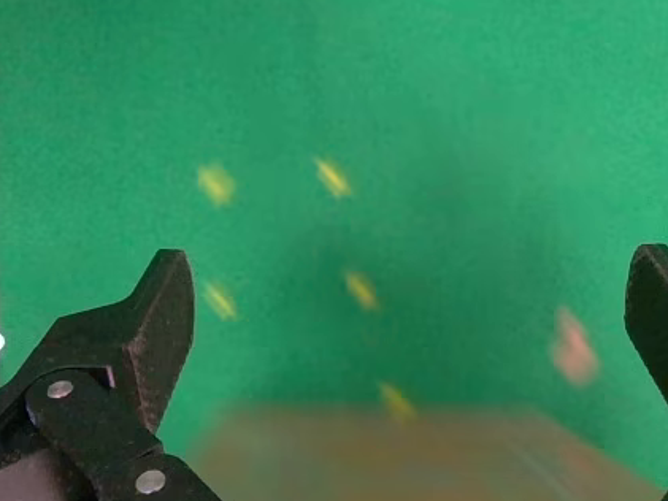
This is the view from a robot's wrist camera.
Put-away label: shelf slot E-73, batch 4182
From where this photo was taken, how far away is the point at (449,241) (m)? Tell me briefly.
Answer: Looks like 0.352 meters.
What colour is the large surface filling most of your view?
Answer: Green
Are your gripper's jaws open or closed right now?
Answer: The jaws are open, with a wide gap between them.
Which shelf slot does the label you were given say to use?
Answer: E-73
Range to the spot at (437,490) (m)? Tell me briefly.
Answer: Maybe 0.346 meters.
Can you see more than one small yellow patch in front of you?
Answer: Yes, there are several small yellow patches in view.
